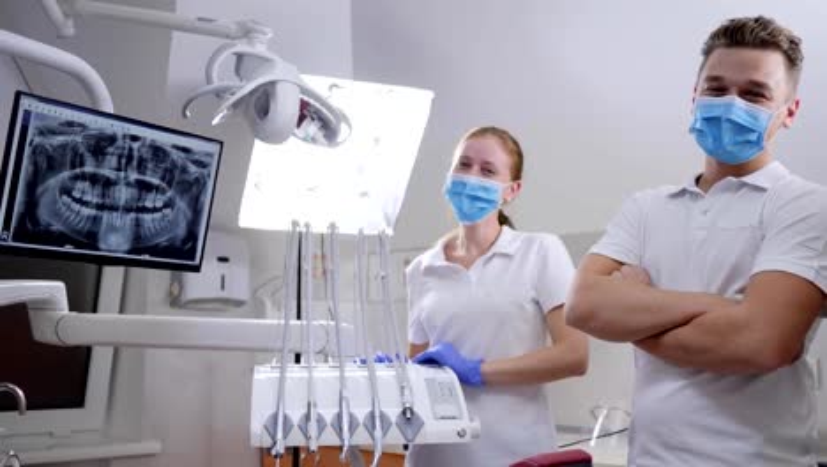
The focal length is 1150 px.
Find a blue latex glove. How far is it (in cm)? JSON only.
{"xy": [453, 363], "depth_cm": 237.1}
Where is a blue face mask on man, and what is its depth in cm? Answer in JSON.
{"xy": [730, 128], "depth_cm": 208.0}
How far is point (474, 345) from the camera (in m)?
2.511
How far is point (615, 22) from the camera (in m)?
3.164
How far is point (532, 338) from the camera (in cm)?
251.5
